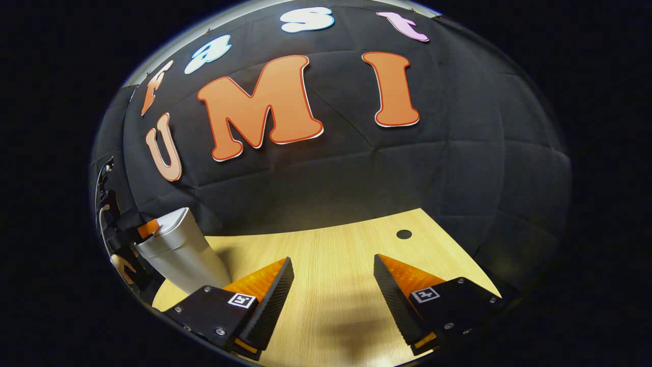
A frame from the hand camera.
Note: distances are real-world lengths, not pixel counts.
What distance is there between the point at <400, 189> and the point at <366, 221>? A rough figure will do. The distance is about 213 mm.
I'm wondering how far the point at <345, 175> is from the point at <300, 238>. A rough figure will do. Approximately 344 mm.
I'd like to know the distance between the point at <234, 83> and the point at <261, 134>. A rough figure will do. Looks like 252 mm.
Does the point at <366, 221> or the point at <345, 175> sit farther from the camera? The point at <366, 221>, I'd say.
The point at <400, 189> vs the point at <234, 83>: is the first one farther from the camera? Yes.
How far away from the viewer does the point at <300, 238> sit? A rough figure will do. Estimated at 642 mm.
